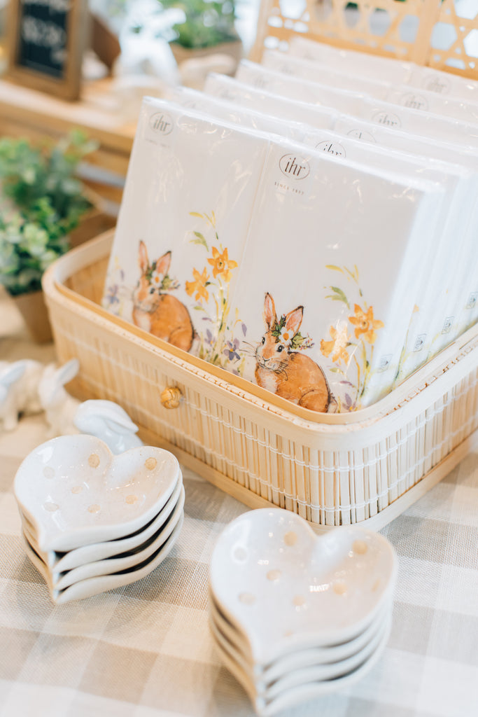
| the white rabbit statue at pixel (59,398) depth estimate | 77.2 centimeters |
| the dotted stoneware heart dish at pixel (92,490) length estimate | 11.2 centimeters |
| the packaged paper napkin at pixel (332,275) grip opening | 11.7 centimeters |
| the white heart-shaped dish at pixel (298,581) span | 11.3 centimeters |
| the packaged paper napkin at pixel (332,275) actual length | 17.0 centimeters |
| lens-to-packaged paper napkin at pixel (332,275) distance | 66.6 centimeters |
